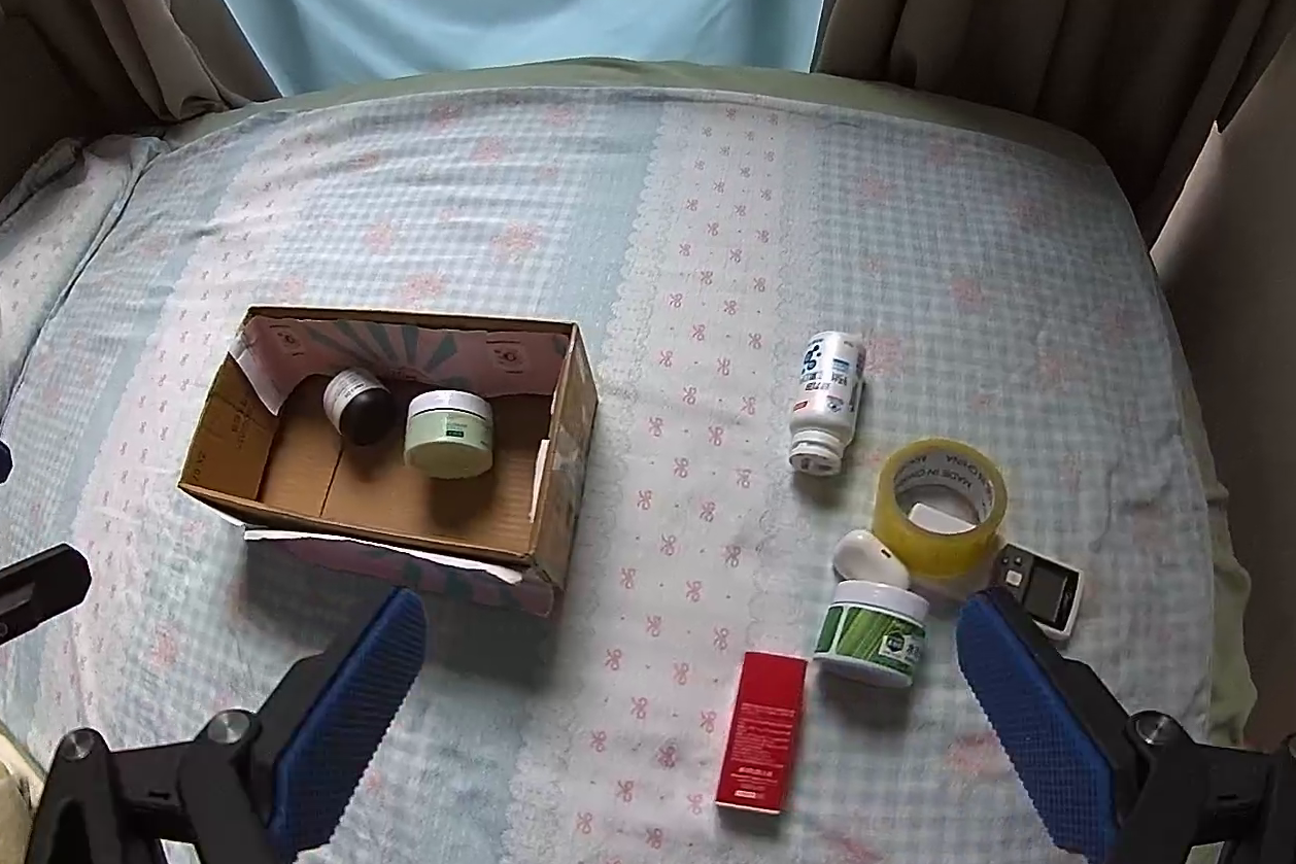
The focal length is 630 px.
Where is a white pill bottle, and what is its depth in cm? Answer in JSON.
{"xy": [831, 366], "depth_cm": 47.0}
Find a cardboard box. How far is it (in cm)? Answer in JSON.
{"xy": [271, 463], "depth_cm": 49.0}
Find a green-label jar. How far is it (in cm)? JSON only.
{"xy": [872, 635], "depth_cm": 36.4}
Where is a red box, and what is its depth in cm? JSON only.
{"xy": [763, 733], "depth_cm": 35.9}
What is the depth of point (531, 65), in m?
0.759
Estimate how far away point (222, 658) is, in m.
0.405
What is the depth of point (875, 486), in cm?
47.1
